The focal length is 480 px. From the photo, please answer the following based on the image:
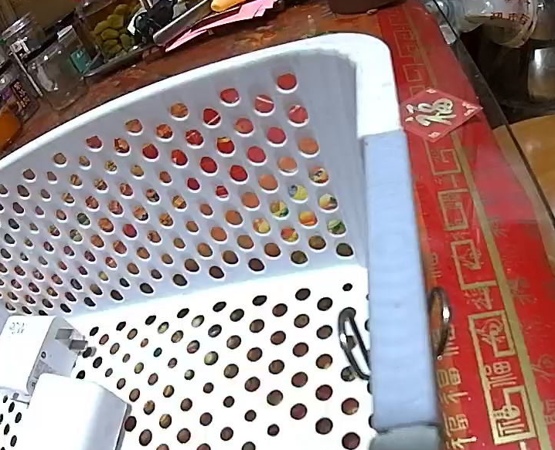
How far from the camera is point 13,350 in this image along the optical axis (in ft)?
0.852

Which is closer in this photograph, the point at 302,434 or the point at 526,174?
the point at 302,434

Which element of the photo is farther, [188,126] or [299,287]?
[299,287]

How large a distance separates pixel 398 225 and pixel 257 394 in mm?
144

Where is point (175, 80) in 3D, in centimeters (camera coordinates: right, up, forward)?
(-4.4, 5.9, 18.6)

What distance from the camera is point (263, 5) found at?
0.555 meters

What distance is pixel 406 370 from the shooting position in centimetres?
7.2

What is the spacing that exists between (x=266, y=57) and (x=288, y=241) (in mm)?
93

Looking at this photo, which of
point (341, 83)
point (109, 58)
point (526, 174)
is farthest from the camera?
point (109, 58)

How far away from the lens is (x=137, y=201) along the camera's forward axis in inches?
8.74

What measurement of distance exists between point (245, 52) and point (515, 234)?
1.263 ft

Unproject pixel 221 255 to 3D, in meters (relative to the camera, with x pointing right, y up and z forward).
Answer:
(-0.028, -0.014, 0.240)

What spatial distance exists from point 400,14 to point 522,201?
1.032 ft

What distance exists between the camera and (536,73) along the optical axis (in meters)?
0.777

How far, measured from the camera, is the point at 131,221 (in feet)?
0.759

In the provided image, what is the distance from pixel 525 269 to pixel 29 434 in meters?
0.269

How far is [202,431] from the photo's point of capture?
205 mm

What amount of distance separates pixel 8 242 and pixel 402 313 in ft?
0.831

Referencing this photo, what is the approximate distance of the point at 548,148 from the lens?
2.454 ft

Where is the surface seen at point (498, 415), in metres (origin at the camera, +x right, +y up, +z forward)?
(0.090, -0.077, 0.169)

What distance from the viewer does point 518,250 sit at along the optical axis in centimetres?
22.1

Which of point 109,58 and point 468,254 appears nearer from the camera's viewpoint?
point 468,254

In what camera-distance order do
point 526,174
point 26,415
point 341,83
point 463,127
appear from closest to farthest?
point 341,83 → point 26,415 → point 526,174 → point 463,127
